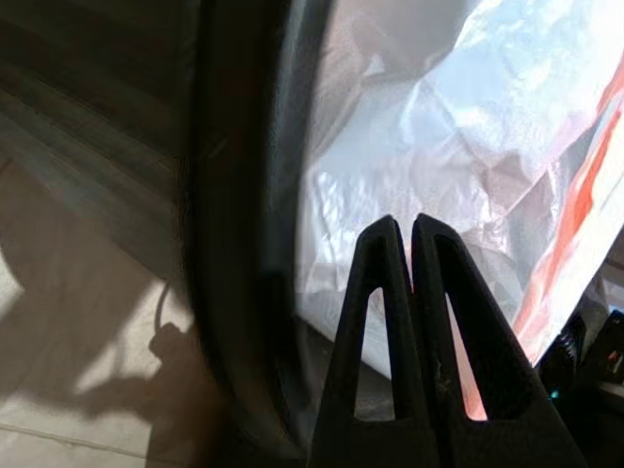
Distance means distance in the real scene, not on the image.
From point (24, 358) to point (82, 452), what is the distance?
0.373 feet

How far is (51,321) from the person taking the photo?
1.305ft

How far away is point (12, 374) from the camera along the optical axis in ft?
1.279

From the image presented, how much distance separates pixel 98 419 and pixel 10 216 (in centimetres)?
18.9

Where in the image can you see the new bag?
[464,104]

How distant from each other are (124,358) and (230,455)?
16.6 centimetres

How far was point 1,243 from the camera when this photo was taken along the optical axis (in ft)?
1.150

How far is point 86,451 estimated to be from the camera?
0.469 metres

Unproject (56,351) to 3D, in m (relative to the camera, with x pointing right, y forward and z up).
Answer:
(-0.168, 0.410, -0.078)

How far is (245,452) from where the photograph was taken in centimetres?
54.7

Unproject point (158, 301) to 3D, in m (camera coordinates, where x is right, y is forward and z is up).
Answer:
(-0.116, 0.469, -0.052)

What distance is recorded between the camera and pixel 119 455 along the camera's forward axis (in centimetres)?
49.9

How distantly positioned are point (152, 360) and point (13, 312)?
134 mm

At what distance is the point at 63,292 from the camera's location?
0.396 metres

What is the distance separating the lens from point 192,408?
55.1cm
